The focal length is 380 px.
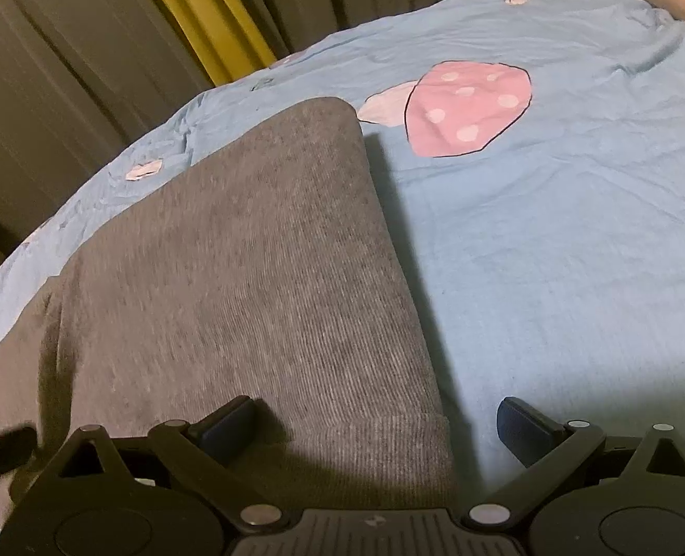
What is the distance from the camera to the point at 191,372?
0.185 meters

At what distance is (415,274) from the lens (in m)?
0.195

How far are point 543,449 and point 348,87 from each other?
1.185 ft

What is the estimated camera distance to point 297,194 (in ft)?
0.682

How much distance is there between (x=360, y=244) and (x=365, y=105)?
189 millimetres

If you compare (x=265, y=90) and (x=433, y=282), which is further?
(x=265, y=90)

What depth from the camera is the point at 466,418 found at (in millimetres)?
140

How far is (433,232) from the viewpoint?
206 millimetres

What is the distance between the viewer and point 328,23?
3.408 ft

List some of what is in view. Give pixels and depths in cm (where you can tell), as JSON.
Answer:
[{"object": "yellow strip", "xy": [198, 25], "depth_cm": 94.3}, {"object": "sheet", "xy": [604, 243], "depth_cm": 15.6}, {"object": "pants", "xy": [246, 290]}]

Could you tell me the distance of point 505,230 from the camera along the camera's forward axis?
0.187 metres

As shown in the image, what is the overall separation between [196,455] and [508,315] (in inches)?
5.40

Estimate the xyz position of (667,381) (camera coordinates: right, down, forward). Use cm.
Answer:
(12.8, 3.8, 10.9)

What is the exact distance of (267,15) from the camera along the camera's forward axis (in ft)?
3.264

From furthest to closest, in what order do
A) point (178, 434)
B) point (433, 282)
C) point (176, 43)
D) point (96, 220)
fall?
1. point (176, 43)
2. point (96, 220)
3. point (433, 282)
4. point (178, 434)

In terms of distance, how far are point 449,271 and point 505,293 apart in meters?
0.032

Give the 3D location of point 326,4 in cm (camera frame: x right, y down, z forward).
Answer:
(-6.9, -85.7, 99.2)

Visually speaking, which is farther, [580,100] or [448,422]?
[580,100]
